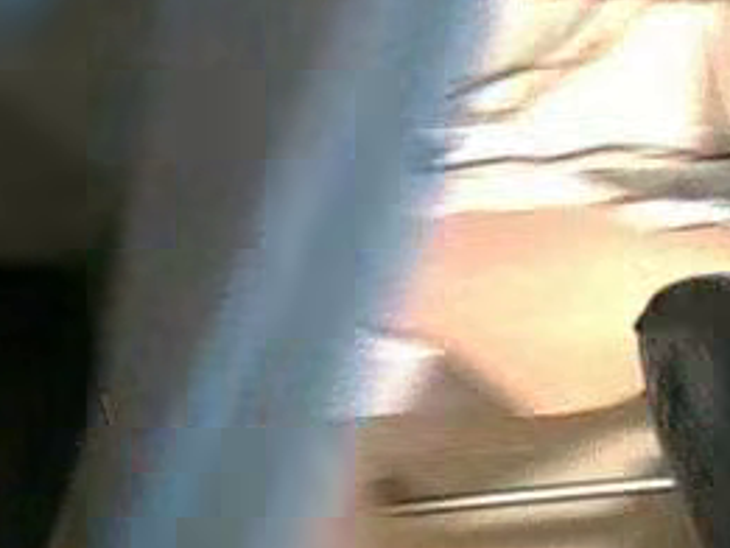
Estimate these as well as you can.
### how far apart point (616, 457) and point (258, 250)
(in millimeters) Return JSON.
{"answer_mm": 648}

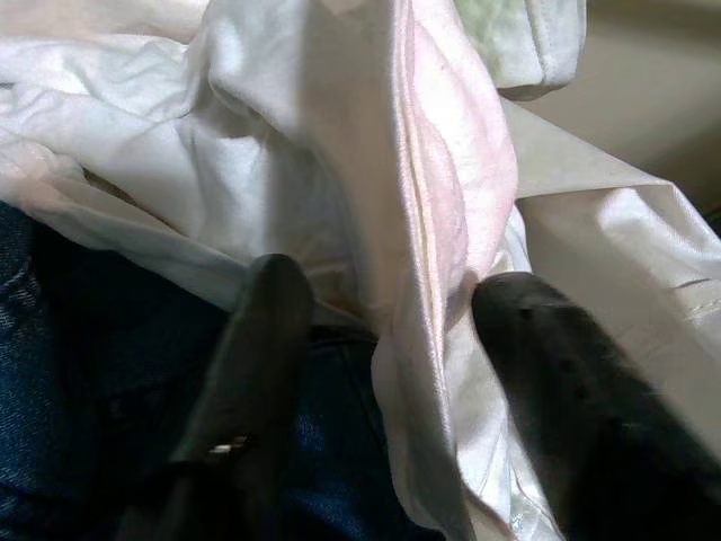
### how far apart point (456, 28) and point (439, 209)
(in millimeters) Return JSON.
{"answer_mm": 58}

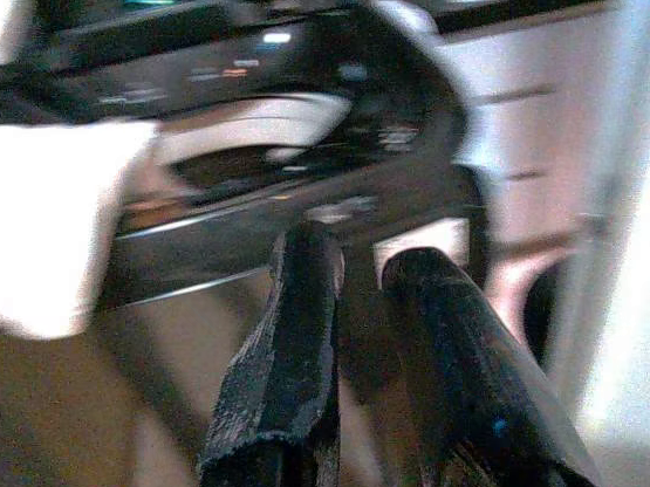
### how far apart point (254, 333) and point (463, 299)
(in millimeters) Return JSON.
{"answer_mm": 33}

